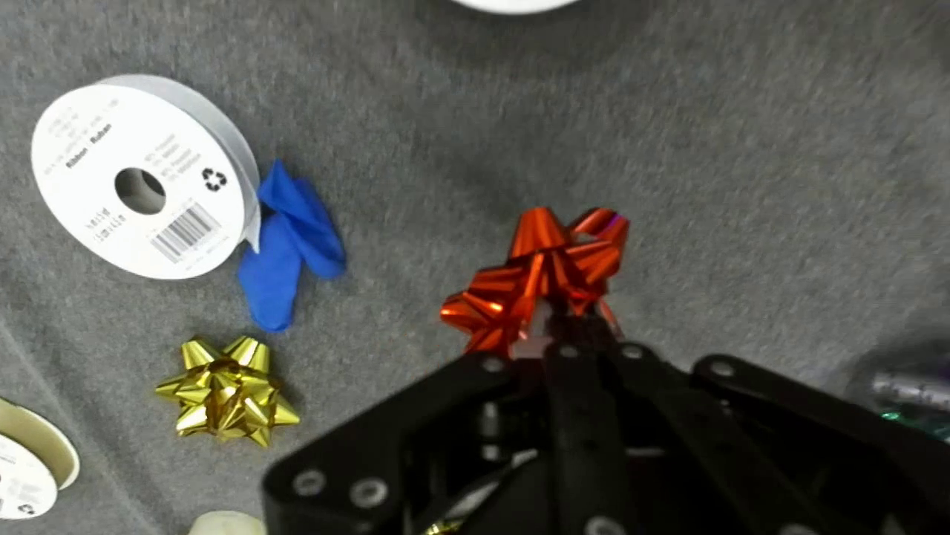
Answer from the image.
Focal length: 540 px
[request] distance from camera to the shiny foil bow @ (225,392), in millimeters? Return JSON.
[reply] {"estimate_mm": 265}
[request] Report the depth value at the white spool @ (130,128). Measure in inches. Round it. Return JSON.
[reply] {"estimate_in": 8}
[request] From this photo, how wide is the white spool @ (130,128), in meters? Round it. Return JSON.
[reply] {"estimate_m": 0.08}
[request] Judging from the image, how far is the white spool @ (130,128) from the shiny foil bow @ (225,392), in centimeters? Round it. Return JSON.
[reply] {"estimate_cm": 13}
